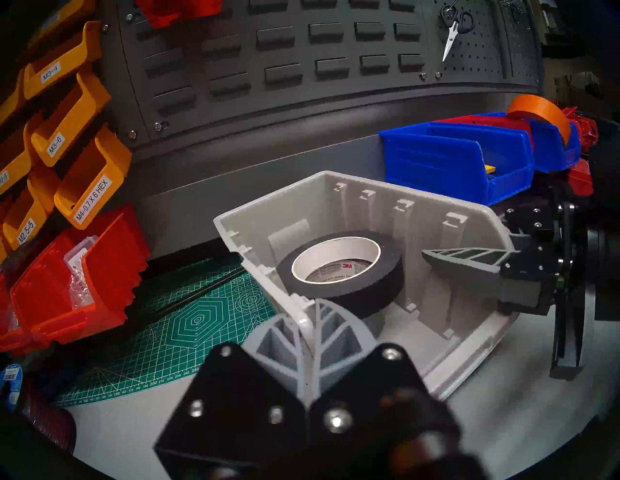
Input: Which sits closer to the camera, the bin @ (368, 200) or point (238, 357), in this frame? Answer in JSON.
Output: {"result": "point (238, 357)"}
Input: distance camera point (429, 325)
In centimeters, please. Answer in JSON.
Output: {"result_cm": 20.9}
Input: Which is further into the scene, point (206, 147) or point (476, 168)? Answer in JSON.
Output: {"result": "point (206, 147)"}
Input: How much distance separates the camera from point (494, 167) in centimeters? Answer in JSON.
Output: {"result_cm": 27.9}
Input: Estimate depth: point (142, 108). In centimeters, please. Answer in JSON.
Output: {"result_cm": 25.6}
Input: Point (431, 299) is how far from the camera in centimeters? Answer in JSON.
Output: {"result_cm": 20.1}
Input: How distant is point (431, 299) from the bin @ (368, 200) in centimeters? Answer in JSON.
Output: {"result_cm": 10.7}
